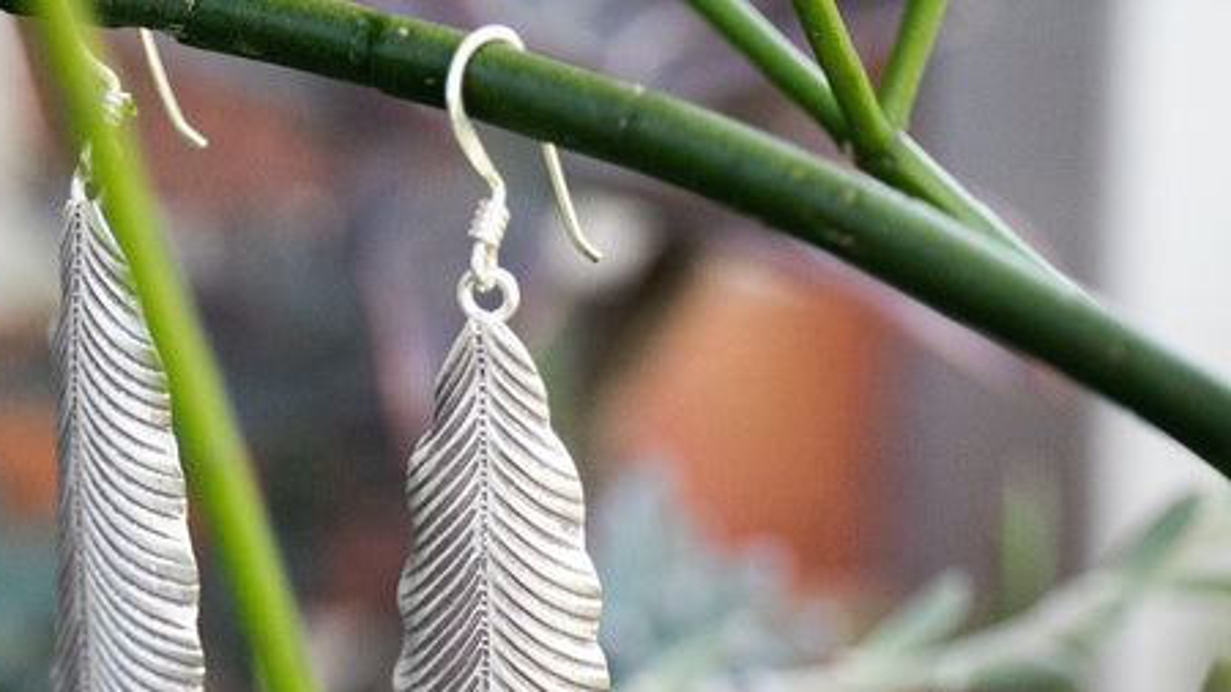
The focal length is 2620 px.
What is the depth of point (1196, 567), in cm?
24.7
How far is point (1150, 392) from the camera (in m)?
0.143
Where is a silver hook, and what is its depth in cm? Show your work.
Location: (491, 176)
Edges: (466, 36), (496, 280)
Size in the image = sqrt((496 - 466)**2 + (280 - 36)**2) = 246 px
Actual size ~ 1.5 cm
Depth = focal length * actual size / size in the image = 2620 * 1.5 / 246 = 16.0 cm
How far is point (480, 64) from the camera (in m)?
0.149
